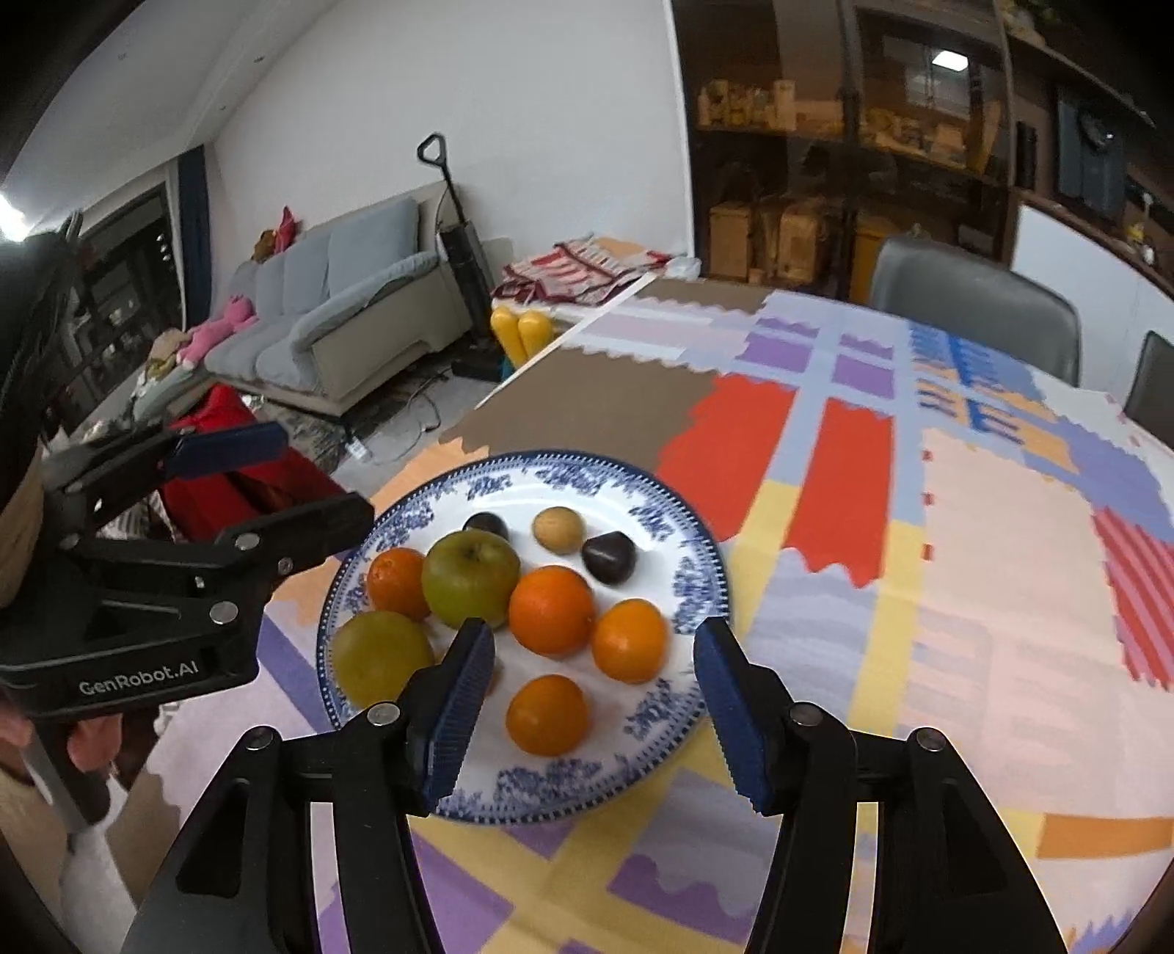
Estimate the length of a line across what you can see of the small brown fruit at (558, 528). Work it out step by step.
True size ≈ 2.5 cm
Edge pixels: (548, 550), (569, 508)
Size in the image = √((569 - 548)² + (550 - 508)²) = 47 px
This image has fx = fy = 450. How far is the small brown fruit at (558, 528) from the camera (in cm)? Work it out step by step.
Distance = focal length × true size / size in the image = 450 × 2.5 / 47 = 23.9 cm
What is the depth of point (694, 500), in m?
0.271
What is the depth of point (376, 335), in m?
1.613
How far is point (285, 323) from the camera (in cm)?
210.8
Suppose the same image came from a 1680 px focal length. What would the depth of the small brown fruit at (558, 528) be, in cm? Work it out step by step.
Distance = focal length × true size / size in the image = 1680 × 2.5 / 47 = 89.4 cm
